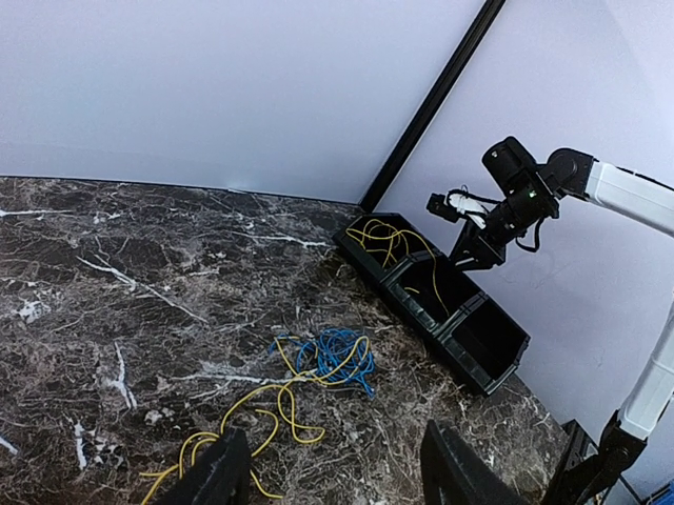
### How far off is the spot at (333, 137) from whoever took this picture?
0.732 metres from the camera.

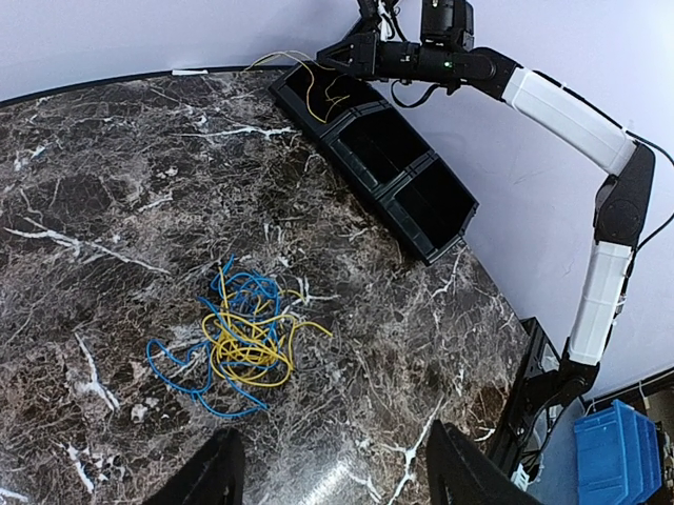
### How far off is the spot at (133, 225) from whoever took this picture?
0.319 metres from the camera.

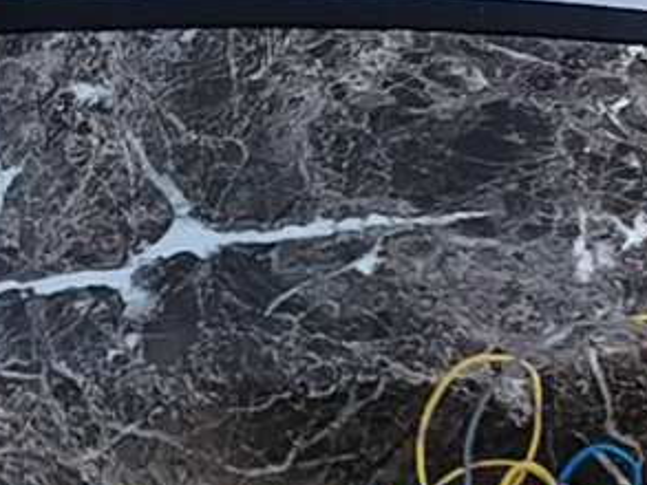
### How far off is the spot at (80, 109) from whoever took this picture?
0.254 metres from the camera.

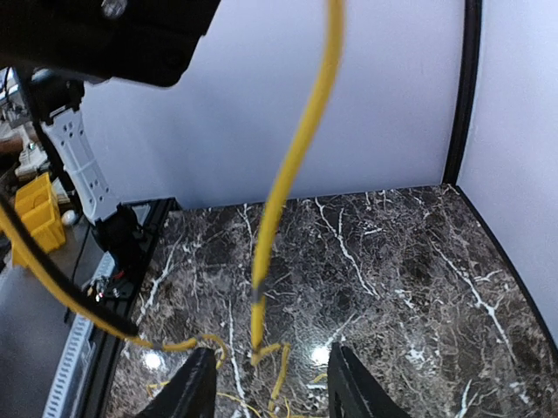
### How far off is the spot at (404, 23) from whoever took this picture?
0.476 metres from the camera.

